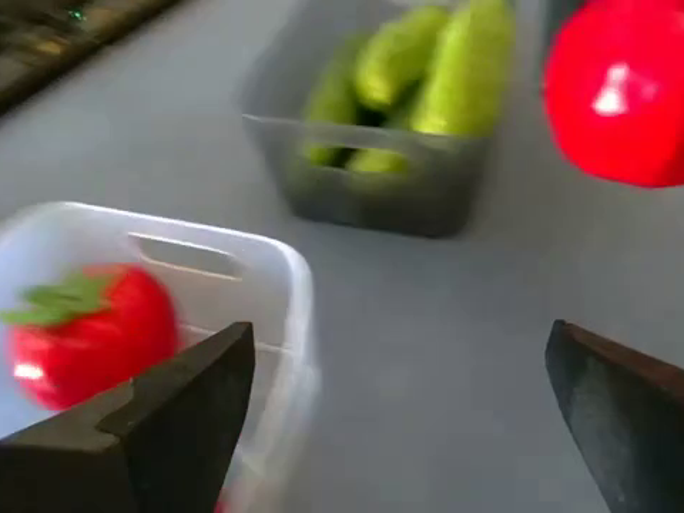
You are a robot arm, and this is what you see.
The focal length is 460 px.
[INFO] estimated 3D distance, the surface at (258, 224) to the surface at (606, 294) (mm): 210
[INFO] the surface at (248, 272) distance to camera (mm): 216
[INFO] estimated depth of the surface at (44, 307) (mm): 175
[INFO] the surface at (144, 153) ↔ the surface at (44, 307) distance (mm): 221
[INFO] camera depth of the surface at (0, 69) (mm): 2332
[INFO] 3D distance between the surface at (552, 201) and the surface at (0, 69) (mm): 2878
[INFO] distance camera to the surface at (144, 153) (mm): 367
